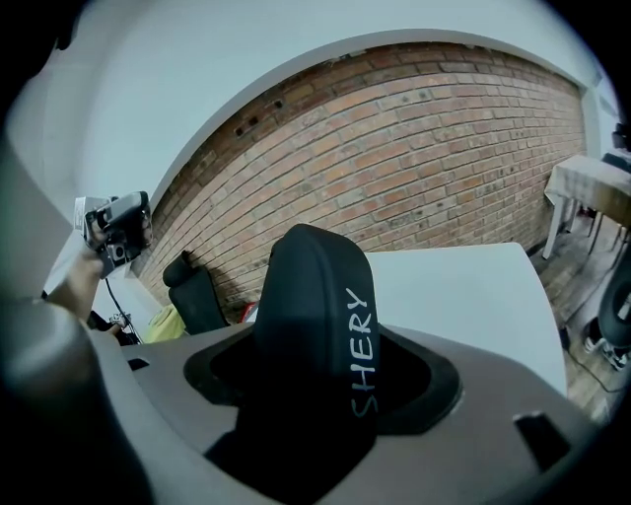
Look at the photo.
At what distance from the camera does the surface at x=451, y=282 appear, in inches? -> 10.5 in
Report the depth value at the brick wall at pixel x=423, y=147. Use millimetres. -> 440 mm
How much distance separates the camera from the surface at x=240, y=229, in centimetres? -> 72.5 cm
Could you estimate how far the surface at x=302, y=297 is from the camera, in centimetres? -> 8.8 cm
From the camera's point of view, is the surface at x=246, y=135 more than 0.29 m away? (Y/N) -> Y
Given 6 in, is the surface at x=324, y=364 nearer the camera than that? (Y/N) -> Y
